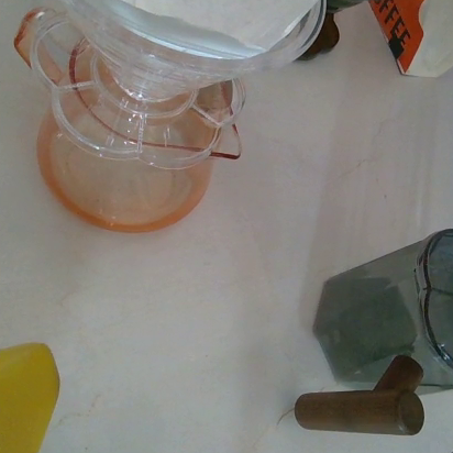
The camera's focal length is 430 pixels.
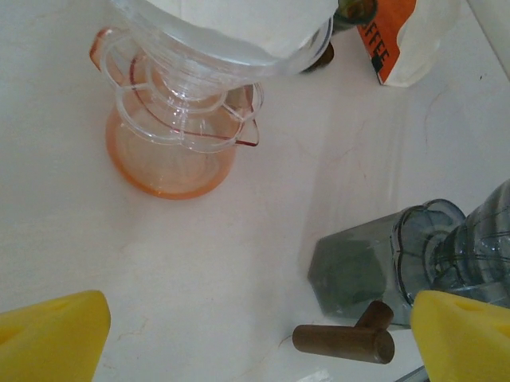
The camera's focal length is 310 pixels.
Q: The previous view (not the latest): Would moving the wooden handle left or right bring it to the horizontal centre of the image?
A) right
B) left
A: B)
